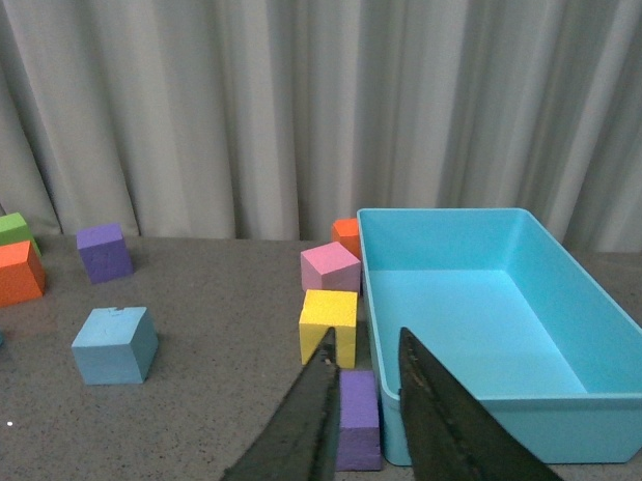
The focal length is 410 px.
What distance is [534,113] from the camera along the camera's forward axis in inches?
23.82

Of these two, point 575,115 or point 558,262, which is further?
point 575,115

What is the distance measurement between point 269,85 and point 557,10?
0.396 meters

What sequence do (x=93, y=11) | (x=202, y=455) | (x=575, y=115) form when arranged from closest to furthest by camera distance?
(x=202, y=455)
(x=93, y=11)
(x=575, y=115)

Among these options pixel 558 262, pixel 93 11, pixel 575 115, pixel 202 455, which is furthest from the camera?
pixel 575 115

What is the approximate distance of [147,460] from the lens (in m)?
0.367

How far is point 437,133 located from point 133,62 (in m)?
0.457

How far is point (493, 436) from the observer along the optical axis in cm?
6.5

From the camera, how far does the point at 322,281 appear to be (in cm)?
51.3

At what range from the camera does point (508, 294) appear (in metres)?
0.572

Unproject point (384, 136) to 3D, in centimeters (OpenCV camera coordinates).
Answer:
(10.6, -17.4, 69.0)

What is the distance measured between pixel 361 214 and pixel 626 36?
1.386ft

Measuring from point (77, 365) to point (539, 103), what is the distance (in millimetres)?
702

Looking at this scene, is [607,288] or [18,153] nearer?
[607,288]

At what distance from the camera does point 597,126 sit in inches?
23.75

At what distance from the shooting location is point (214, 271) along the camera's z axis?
0.633m

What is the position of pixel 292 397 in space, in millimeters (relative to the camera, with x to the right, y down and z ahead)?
(-5, 28, 74)

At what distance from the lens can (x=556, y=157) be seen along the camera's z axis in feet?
2.184

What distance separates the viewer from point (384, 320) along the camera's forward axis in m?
0.527

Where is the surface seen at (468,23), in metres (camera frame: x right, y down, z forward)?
(0.196, -0.290, 0.548)

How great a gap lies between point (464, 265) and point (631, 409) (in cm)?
33.0

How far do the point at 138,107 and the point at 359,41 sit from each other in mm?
345
